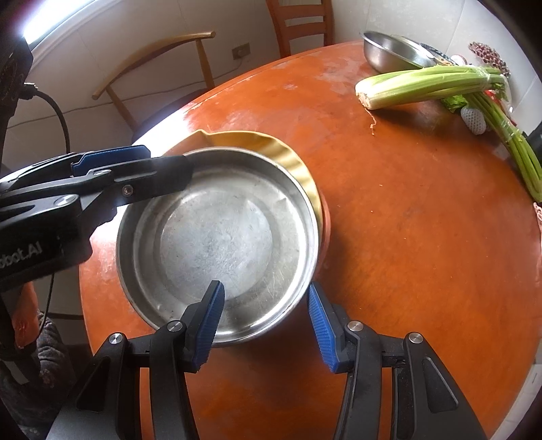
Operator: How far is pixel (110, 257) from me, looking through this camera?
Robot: Estimated at 17.3 cm.
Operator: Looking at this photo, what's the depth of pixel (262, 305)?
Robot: 12.6 cm, roughly.
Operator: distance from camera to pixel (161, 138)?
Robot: Its depth is about 22.0 cm.
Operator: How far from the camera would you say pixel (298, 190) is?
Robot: 13.2 cm, roughly.
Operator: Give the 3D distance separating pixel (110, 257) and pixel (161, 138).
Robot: Around 15.4 cm.
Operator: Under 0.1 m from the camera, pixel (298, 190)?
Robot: no
